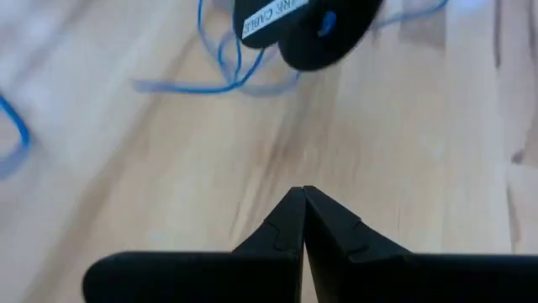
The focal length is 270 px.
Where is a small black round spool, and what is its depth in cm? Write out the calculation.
Location: (311, 50)
Opposite edges: (238, 35), (362, 35)
Size in pixels = 362 - 238 = 124 px
Physical size ≈ 6.0 cm
Distance = focal length · physical size / size in pixels = 270 · 6.0 / 124 = 13.1 cm
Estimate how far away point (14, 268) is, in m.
0.164
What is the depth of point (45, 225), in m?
0.175
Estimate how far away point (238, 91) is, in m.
0.231
